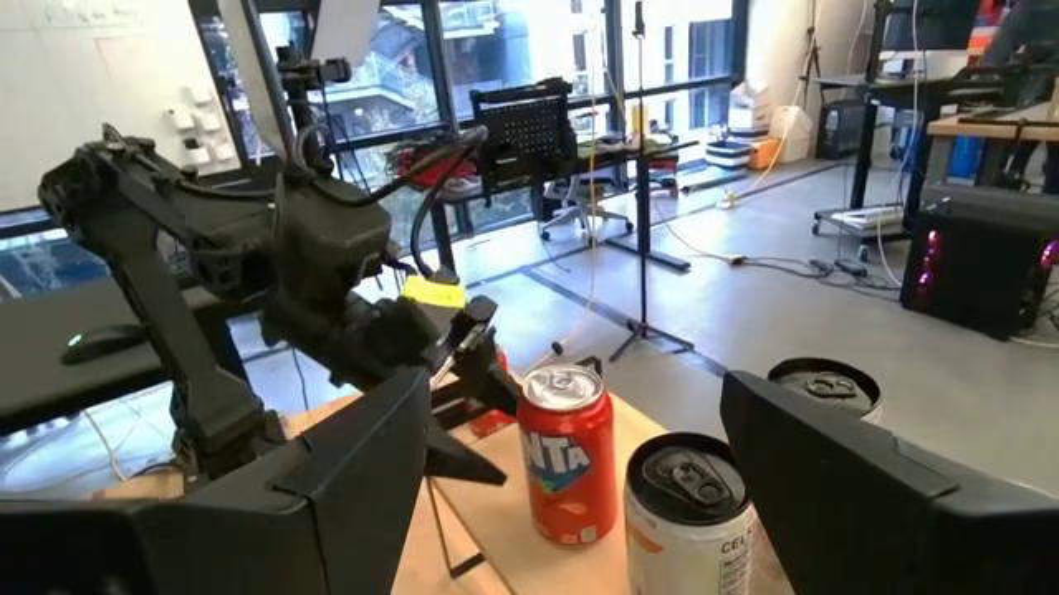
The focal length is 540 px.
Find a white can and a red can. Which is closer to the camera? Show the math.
White can: at (689, 511), depth ≈ 21.6 cm
Red can: at (565, 404), depth ≈ 33.8 cm
Comparison: 21.6 < 33.8
Answer: white can
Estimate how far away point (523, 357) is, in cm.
256.6
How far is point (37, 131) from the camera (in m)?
2.659
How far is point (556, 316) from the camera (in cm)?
292.9
